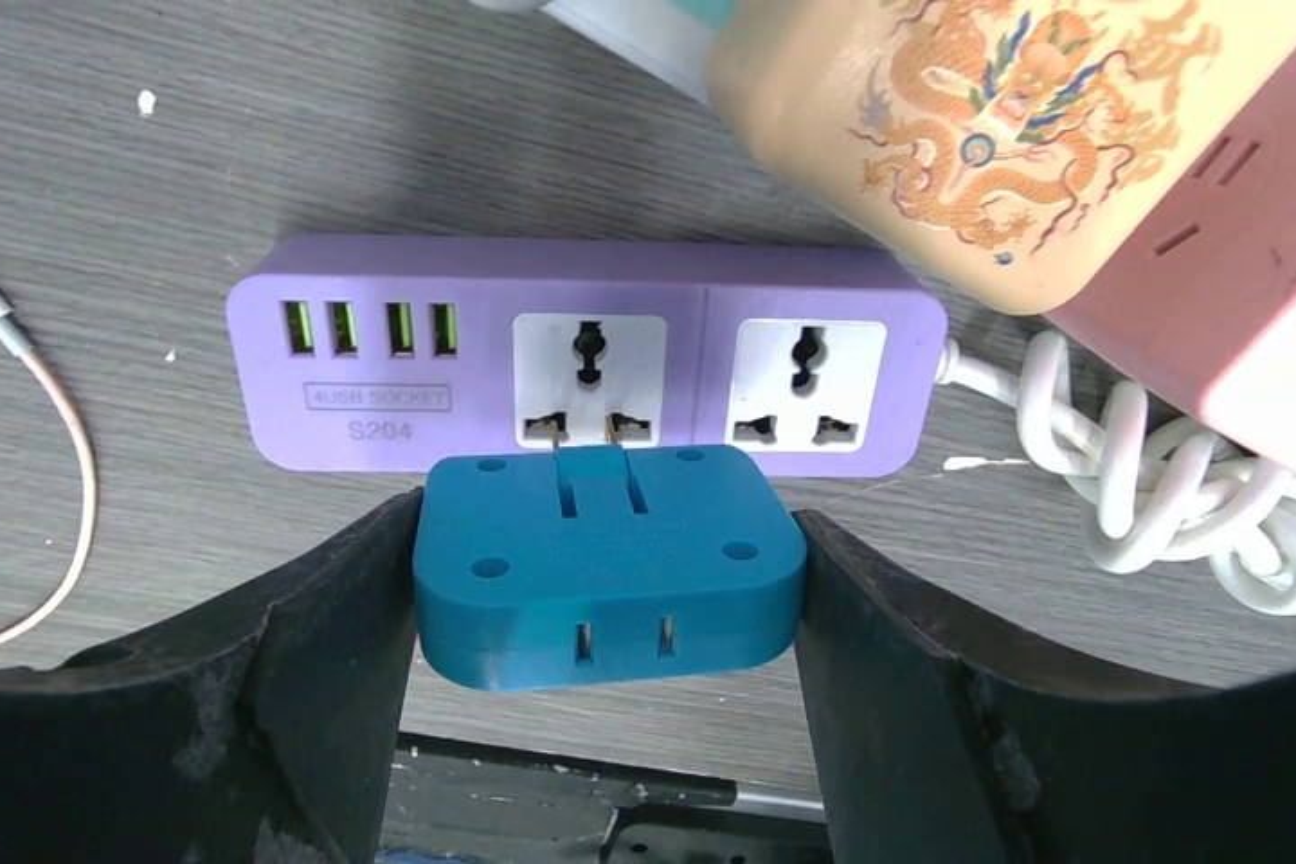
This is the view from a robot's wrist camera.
In a mirrored, selfie-style preview of this shot, which way from the blue plug is the purple power strip: right or left?

right

Suppose the picture is drawn on a screen starting at its bottom row. Which shows up first, the purple power strip or the blue plug?

the blue plug

Would turning the camera to the right make the purple power strip drift toward the edge of the frame?

yes

Using top-left origin pixel coordinates, which of the blue plug or the purple power strip has the maximum vertical coordinate?

the blue plug

